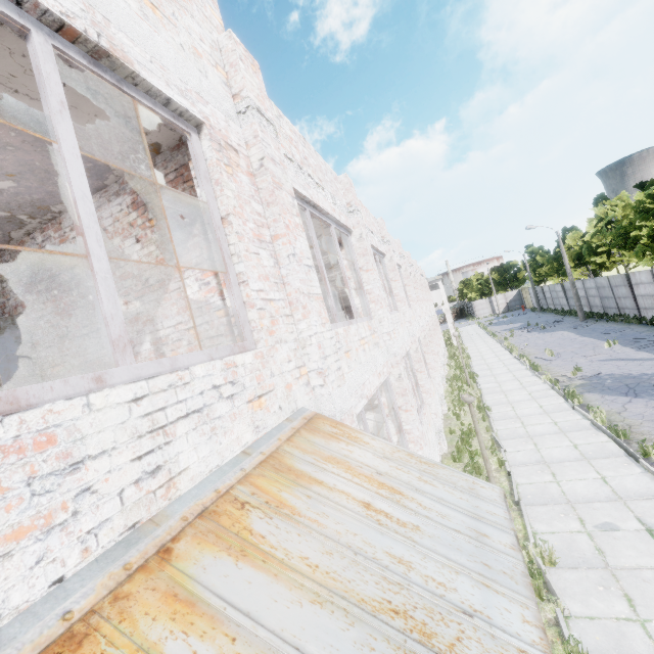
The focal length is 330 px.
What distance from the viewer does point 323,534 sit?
1829mm

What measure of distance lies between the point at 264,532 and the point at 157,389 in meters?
0.99

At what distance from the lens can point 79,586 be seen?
4.21 feet

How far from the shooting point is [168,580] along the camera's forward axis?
138cm

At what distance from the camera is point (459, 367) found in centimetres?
2428

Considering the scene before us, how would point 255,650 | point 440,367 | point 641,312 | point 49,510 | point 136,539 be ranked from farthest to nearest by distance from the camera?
point 641,312 → point 440,367 → point 136,539 → point 49,510 → point 255,650

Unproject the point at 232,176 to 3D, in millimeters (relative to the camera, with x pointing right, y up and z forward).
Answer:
(-955, 1523, 3305)

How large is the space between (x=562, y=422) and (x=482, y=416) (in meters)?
2.78

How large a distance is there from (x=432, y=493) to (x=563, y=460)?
9.64 meters

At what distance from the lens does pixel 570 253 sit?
1417 inches

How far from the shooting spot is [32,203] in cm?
407

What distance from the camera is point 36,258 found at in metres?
4.73

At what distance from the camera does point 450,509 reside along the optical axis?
2334mm

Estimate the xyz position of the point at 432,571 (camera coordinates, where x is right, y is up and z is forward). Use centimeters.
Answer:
(57, -132, 177)

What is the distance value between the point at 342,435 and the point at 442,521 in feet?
3.51

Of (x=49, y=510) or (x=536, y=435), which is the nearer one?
(x=49, y=510)

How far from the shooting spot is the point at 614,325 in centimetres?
2556

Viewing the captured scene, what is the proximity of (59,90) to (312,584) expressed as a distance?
304 centimetres

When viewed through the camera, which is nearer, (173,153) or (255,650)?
(255,650)

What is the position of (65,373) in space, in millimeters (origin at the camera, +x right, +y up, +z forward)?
(-3755, -669, 4703)

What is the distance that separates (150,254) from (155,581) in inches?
140

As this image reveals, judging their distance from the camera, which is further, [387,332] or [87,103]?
[387,332]

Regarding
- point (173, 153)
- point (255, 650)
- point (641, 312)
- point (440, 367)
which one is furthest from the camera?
point (641, 312)
